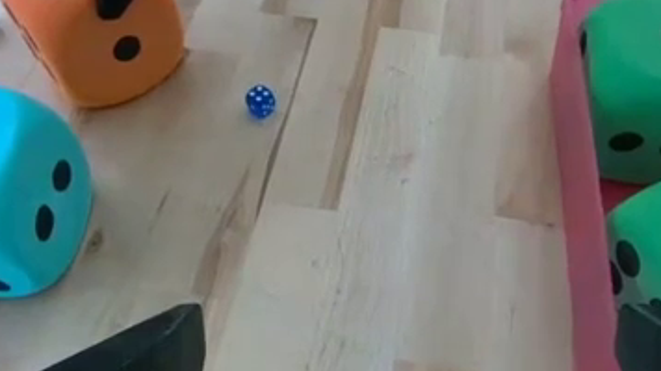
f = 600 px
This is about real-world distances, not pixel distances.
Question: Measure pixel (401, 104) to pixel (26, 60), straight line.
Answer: About 252 millimetres, straight-line.

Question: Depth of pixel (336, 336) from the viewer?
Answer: That's 299 millimetres.

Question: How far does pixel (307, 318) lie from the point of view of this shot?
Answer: Looks like 305 millimetres.

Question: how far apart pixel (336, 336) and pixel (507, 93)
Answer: Best guess: 197 millimetres.

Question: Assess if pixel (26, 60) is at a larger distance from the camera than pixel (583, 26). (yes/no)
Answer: yes

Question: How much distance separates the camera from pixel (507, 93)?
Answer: 388 millimetres.

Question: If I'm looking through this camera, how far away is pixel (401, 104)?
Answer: About 385 millimetres.

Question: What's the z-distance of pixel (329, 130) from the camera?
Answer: Somewhere near 374 millimetres.

